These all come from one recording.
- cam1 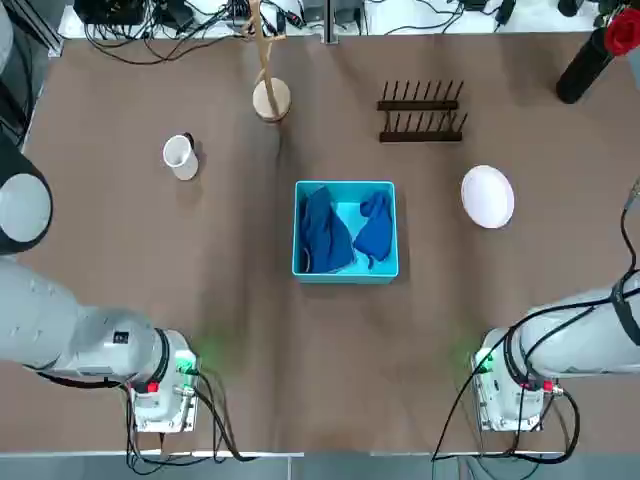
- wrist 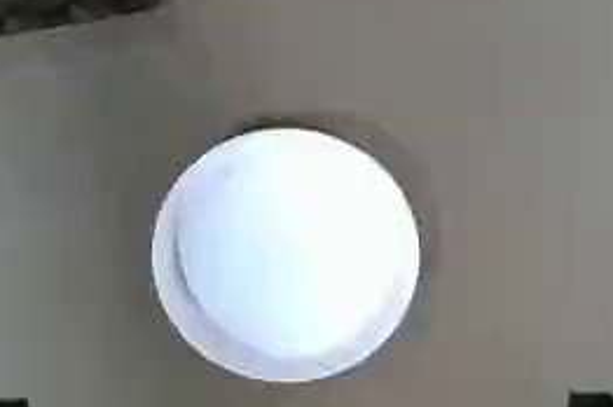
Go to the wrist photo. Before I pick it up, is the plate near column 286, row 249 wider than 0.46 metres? nope
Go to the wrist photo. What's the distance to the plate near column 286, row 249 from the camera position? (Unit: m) 0.645 metres
